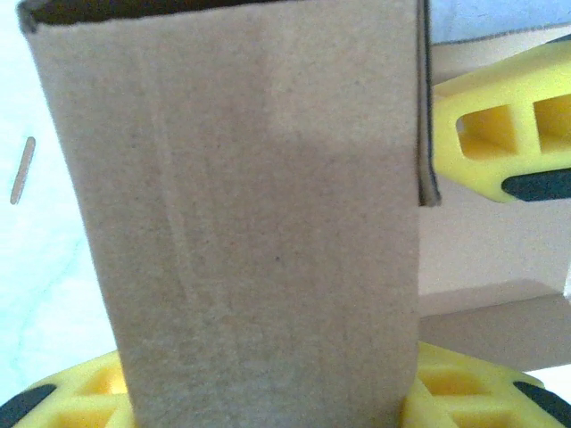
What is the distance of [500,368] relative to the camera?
0.068 meters

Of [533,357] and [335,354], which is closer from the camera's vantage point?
[335,354]

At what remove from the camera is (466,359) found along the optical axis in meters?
0.071

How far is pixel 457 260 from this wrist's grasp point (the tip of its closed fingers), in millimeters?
175

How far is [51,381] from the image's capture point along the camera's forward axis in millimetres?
65

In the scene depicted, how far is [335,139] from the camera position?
0.156 feet

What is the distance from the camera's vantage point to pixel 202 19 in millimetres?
42

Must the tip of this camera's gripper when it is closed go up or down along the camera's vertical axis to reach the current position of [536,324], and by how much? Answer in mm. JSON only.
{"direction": "down", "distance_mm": 38}

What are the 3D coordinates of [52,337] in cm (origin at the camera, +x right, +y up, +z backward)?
(-14.2, -7.6, -21.6)

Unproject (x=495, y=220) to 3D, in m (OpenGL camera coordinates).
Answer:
(0.135, -0.003, -0.218)

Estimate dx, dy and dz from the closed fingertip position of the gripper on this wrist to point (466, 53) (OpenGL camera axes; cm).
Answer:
(10.1, 12.4, -9.8)

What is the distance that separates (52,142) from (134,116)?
180 mm

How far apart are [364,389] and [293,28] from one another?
0.184 ft

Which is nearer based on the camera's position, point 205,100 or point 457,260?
point 205,100

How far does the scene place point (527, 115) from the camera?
0.208 ft

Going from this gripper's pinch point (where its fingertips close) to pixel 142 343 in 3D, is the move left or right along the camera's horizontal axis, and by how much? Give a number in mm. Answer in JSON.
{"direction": "left", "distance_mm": 21}

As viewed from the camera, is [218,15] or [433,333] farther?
[433,333]

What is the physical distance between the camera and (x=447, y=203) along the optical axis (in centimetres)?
21.4

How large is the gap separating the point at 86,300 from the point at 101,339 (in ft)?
0.091

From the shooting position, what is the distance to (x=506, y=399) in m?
0.058

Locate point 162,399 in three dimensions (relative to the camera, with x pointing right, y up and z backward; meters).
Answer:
(-0.018, -0.028, -0.053)

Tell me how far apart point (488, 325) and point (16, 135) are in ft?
1.014

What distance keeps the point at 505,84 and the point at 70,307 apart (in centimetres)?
23.9

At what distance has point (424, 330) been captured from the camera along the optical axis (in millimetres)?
232

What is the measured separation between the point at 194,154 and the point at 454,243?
8.47 inches
